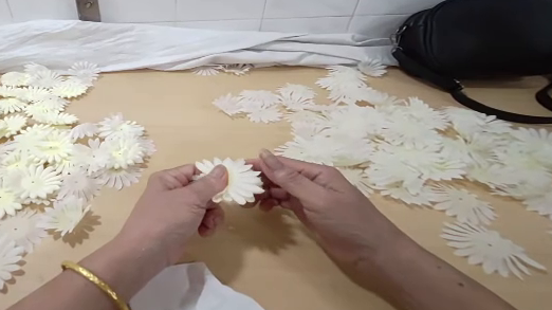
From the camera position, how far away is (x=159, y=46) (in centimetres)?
51.3

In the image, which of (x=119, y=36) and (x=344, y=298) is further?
(x=119, y=36)

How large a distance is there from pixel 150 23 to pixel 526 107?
0.553m

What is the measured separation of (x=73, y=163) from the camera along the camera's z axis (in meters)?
0.327

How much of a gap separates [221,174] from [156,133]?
0.163 m

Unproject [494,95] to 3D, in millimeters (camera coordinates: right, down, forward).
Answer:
(291, -125, 639)

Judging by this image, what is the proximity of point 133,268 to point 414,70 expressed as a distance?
573 mm

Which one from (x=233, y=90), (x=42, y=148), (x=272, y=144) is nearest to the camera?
(x=42, y=148)

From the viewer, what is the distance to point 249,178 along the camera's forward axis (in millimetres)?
292

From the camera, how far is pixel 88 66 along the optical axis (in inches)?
18.87

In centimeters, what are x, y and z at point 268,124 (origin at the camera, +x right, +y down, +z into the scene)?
(-0.7, -5.0, 47.1)

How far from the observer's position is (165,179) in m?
0.266

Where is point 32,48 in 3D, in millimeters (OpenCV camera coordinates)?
(-379, -224, 428)

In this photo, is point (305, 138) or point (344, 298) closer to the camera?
point (344, 298)

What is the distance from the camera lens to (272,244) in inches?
13.28

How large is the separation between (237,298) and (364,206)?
0.123m

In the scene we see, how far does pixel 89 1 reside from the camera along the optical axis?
441mm

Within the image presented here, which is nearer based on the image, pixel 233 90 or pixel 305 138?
pixel 305 138

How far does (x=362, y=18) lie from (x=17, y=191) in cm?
65.2

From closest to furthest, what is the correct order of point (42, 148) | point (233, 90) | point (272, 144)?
point (42, 148), point (272, 144), point (233, 90)

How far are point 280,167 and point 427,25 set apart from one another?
467 mm

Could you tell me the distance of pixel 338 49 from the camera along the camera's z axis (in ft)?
2.086

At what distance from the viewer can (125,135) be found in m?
0.379
